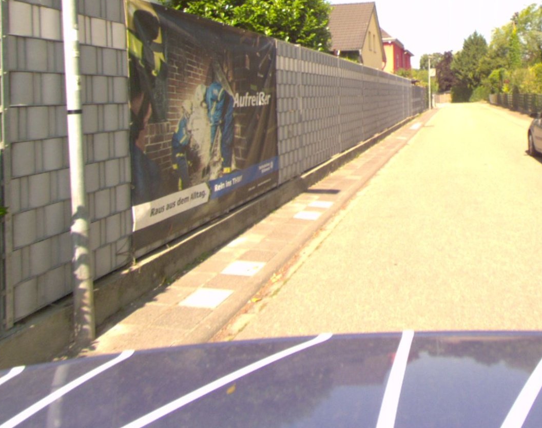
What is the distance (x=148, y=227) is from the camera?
436cm

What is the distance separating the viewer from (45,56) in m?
3.21

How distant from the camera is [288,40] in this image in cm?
1134

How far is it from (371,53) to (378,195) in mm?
22848

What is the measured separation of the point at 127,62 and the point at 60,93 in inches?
30.6

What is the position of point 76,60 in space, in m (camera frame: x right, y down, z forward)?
(-1.25, -1.04, 3.48)

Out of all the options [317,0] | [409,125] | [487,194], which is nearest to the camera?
[487,194]

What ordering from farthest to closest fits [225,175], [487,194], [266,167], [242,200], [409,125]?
[409,125] → [487,194] → [266,167] → [242,200] → [225,175]

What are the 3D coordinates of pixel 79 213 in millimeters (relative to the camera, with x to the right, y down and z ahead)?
(-1181, -49, 3661)

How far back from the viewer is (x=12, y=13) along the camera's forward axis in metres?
3.02

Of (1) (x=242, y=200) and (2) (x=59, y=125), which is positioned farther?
(1) (x=242, y=200)

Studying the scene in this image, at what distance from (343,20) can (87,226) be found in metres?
27.3

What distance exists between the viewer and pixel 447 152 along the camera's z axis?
44.6 feet

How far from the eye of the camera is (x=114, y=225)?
4044 millimetres

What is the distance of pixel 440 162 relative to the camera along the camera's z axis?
11568 millimetres

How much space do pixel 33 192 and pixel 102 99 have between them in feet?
2.55

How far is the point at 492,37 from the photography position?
2407 inches

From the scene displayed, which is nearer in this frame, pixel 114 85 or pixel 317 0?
pixel 114 85

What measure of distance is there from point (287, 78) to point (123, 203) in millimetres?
3634

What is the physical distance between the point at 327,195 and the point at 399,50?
38223 mm

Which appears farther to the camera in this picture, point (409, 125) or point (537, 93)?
point (537, 93)

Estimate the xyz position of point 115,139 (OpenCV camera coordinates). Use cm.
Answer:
(-108, -58, 388)

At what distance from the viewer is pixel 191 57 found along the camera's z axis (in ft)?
15.4
